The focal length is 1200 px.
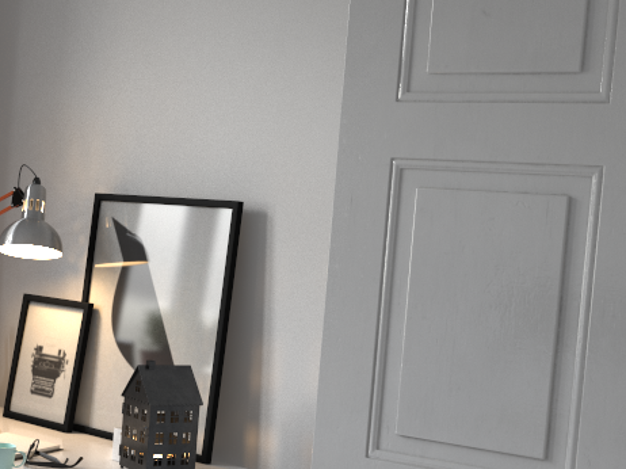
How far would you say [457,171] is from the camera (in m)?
2.38

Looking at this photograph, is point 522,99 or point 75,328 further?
point 75,328

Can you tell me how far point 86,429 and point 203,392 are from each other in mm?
403

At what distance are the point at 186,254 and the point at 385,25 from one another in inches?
30.5

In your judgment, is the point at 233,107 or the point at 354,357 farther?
the point at 233,107

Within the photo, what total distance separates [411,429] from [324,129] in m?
0.72

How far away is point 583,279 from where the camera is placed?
2.25 metres

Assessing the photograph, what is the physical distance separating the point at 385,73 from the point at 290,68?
0.39m

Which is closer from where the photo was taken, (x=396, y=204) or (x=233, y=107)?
(x=396, y=204)

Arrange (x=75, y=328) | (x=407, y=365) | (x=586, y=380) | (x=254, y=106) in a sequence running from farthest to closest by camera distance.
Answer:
1. (x=75, y=328)
2. (x=254, y=106)
3. (x=407, y=365)
4. (x=586, y=380)

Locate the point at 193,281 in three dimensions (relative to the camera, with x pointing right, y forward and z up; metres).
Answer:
(-0.29, 2.85, -0.11)

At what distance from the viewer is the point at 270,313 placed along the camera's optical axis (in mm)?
2779

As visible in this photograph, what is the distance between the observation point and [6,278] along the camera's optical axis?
337 cm

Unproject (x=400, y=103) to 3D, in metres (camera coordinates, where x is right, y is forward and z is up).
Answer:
(0.17, 2.43, 0.26)

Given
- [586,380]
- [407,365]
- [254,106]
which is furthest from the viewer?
[254,106]

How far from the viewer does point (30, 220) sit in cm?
295

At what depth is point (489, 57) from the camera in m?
2.35

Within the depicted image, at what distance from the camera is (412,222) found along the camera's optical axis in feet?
7.92

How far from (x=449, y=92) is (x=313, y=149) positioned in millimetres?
439

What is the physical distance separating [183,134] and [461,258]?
3.00 feet

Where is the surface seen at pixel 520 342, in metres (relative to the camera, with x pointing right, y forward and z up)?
(0.39, 2.29, -0.20)

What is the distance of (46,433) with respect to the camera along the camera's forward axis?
2963 mm

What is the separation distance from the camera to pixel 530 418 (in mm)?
2277
